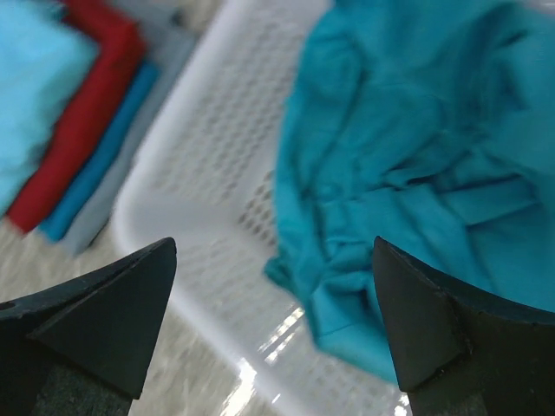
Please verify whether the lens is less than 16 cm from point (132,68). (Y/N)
N.
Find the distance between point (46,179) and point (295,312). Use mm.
Around 271 mm.
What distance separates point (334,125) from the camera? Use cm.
I'd estimate 28.6 cm.
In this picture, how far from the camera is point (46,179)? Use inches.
The camera is 13.0 in from point (46,179).
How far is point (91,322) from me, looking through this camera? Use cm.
Somewhere near 8.6 cm.
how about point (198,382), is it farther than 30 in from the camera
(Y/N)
N.
